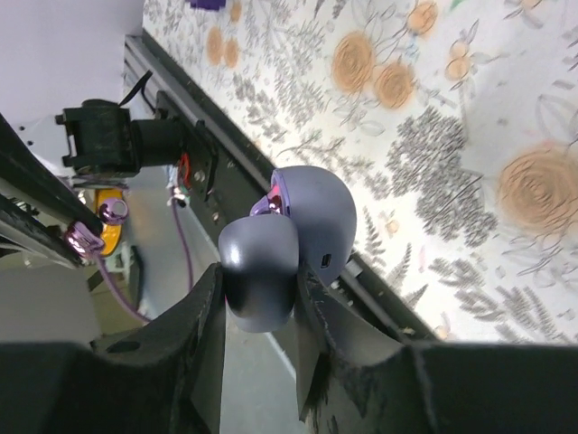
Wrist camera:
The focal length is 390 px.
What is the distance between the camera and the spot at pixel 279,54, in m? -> approximately 0.340 m
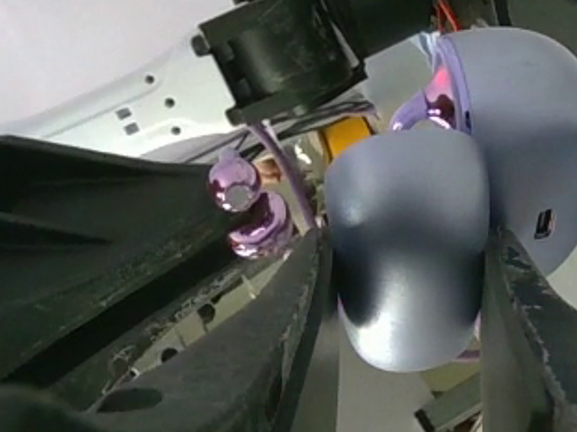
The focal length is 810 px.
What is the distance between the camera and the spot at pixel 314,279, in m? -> approximately 0.115 m
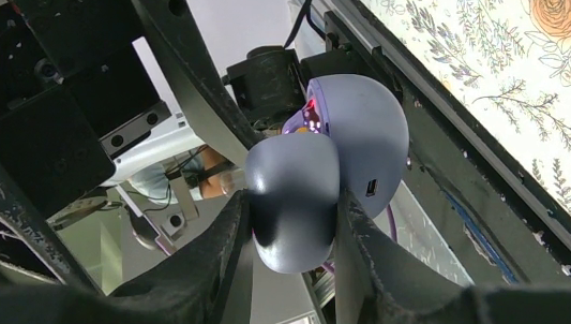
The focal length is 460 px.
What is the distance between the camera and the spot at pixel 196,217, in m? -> approximately 1.046 m
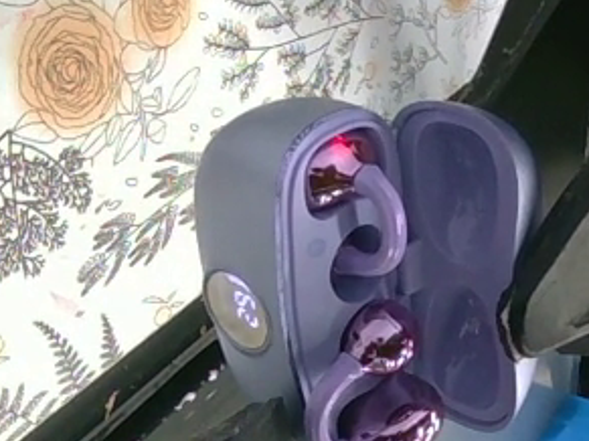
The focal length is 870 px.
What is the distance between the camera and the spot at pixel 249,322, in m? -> approximately 0.147 m
